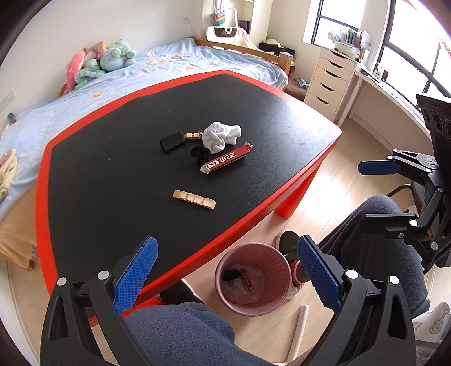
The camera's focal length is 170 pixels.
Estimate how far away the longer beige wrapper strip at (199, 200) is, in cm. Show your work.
True size ≈ 6.0 cm
Opposite edges: (173, 193), (215, 205)
Size in the image = √((215 - 173)² + (205 - 193)²) = 44 px
Depth = focal length × true size / size in the image = 170 × 6.0 / 44 = 23.2 cm
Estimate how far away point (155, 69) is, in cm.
76.3
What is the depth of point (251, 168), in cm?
27.0
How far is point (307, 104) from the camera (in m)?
1.41
